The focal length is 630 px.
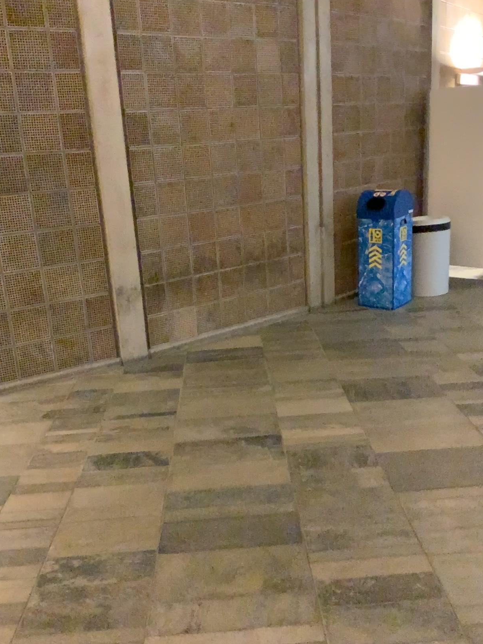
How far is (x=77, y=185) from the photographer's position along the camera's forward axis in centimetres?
433

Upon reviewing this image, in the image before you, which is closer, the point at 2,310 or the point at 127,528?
the point at 127,528

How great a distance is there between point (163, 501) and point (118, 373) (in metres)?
1.79

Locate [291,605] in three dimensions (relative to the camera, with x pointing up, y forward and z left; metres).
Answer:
(-0.99, 2.24, -0.18)

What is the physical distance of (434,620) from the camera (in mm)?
2131

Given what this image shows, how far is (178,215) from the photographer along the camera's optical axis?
4838 mm

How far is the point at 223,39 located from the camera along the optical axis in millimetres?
4770

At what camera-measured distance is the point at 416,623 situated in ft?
6.97

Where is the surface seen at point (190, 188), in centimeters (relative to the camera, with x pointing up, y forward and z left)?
(103, 485, 39)

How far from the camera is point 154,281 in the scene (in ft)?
15.8

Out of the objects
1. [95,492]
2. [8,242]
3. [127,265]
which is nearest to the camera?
[95,492]

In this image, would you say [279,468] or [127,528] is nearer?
[127,528]

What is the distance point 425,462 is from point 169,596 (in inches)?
56.1

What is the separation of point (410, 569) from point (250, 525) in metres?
0.69

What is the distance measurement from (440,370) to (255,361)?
1.29 m

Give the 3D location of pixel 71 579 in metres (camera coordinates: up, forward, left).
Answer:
(-0.98, 2.46, 0.65)

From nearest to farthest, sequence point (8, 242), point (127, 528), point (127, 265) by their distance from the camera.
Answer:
point (127, 528) < point (8, 242) < point (127, 265)

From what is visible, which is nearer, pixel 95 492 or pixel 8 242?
pixel 95 492

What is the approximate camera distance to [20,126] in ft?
13.3

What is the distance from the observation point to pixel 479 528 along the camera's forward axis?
2.58m

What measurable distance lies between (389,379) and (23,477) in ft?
7.57

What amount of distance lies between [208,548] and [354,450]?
1.02m

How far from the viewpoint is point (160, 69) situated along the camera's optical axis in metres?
4.51
